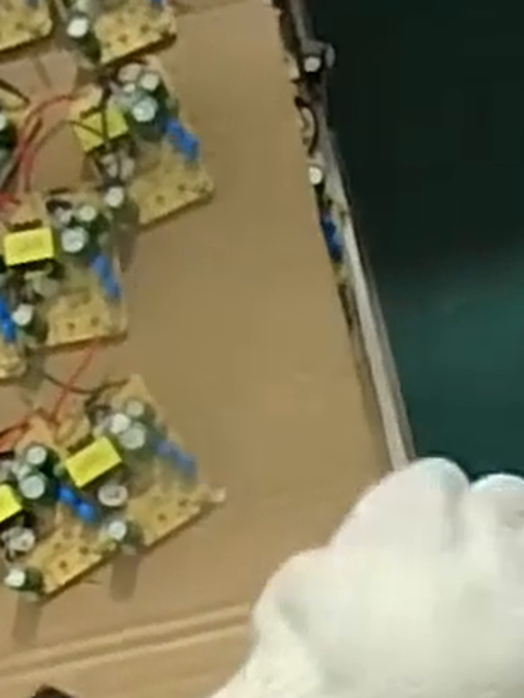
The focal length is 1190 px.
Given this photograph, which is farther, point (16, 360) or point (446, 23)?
point (446, 23)

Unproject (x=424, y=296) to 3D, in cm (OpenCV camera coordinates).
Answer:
(6.8, -2.1, 50.4)

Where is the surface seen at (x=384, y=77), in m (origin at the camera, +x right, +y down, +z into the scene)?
(0.051, -0.111, 0.514)

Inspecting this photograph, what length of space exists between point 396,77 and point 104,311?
0.611 ft

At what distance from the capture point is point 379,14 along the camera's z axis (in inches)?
19.95

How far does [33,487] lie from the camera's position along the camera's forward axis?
1.233 feet

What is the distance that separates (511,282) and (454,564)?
0.25 meters

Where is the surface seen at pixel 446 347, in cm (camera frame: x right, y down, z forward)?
(7.7, 0.0, 49.9)

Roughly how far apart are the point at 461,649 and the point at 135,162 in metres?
0.21

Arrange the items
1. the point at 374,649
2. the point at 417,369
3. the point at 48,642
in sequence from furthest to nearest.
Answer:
the point at 417,369 → the point at 48,642 → the point at 374,649

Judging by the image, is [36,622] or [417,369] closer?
[36,622]

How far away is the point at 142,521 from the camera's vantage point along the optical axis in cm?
38.0

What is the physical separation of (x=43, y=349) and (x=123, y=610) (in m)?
0.09

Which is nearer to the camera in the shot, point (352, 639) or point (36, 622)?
point (352, 639)

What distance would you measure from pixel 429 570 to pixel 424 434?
22.9cm

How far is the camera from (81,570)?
38.2 centimetres

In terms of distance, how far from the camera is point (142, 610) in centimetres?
37.9

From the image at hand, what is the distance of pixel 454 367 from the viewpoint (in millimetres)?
498

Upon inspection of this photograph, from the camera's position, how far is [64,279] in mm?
402

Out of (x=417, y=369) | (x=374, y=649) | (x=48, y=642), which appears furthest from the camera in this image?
(x=417, y=369)

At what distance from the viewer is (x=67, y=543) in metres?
0.38

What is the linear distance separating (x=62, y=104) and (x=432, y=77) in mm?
172

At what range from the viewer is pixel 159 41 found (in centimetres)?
41.8
